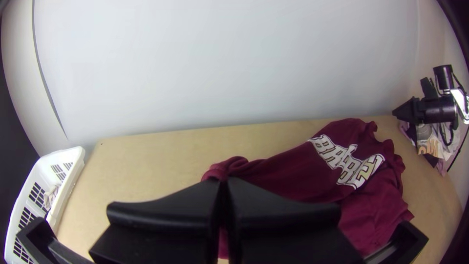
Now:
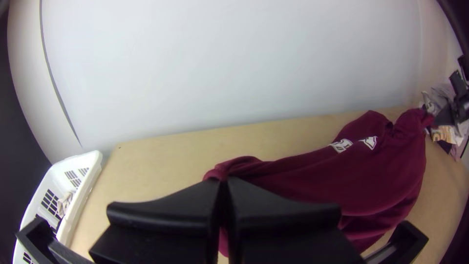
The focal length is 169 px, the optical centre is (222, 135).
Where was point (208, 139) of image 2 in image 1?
[186, 139]
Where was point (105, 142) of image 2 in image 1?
[90, 137]
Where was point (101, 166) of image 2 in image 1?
[84, 162]
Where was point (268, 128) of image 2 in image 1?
[245, 131]
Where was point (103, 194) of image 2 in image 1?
[86, 189]
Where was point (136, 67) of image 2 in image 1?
[121, 64]
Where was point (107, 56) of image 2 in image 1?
[93, 52]
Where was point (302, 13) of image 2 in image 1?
[290, 16]
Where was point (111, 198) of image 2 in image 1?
[94, 194]
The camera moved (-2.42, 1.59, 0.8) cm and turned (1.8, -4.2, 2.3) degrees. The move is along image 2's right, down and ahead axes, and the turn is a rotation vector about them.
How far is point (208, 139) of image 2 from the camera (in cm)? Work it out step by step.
Same point in image 1: (186, 139)
Lens distortion: small
Corrected for the turn = (186, 139) rotated by (-1.8, 4.2, -2.3) degrees = (199, 145)
Disparity in x = 199 - 208 = -9 px, too small to triangulate
Estimated depth ≈ 39.1 cm
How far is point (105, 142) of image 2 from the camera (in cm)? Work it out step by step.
Same point in image 1: (90, 137)
Lens distortion: too large to triangulate
Estimated depth ≈ 59.4 cm
